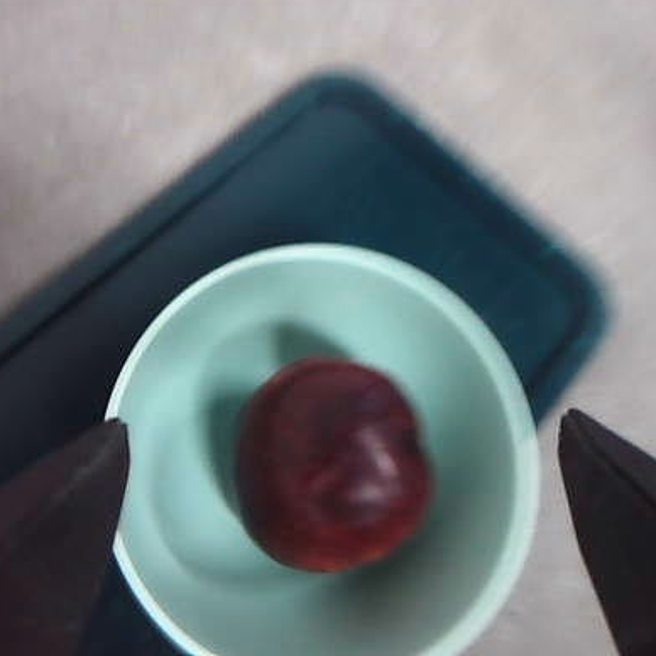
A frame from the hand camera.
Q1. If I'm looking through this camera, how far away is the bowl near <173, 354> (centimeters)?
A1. Approximately 23.6 centimeters.

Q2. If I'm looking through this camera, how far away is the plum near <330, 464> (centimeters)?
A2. Approximately 21.3 centimeters.

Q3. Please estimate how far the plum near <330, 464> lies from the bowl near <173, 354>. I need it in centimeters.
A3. 6.1 centimeters or so.

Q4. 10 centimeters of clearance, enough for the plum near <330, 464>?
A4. Yes

